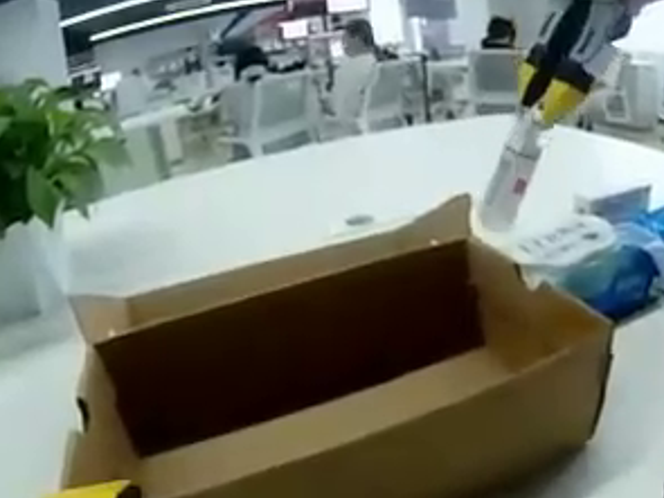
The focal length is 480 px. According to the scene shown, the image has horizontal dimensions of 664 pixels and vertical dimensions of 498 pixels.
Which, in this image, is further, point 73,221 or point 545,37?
point 73,221

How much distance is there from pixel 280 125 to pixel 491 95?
52.77 inches

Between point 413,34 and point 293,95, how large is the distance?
1.939m

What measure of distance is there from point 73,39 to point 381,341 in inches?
269.27

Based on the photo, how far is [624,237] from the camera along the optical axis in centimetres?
36.7

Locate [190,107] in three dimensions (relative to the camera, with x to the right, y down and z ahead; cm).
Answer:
(-102.0, -100.6, 320.1)

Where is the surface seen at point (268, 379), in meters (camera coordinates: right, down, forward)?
(-0.046, 0.092, 0.331)

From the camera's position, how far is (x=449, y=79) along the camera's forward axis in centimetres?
413.6

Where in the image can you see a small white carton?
(566,239)

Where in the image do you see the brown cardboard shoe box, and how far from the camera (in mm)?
(329, 402), 337 mm

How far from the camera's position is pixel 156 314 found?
0.446 m

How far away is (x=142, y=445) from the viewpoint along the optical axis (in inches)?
12.17

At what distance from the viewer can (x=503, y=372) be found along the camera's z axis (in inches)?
13.04

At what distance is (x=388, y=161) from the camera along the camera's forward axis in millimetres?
957

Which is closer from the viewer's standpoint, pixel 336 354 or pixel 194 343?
pixel 194 343

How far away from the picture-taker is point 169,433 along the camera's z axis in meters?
0.319

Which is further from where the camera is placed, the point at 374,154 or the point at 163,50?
the point at 163,50

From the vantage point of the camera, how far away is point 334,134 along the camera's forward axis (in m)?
2.966

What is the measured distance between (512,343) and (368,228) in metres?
0.335
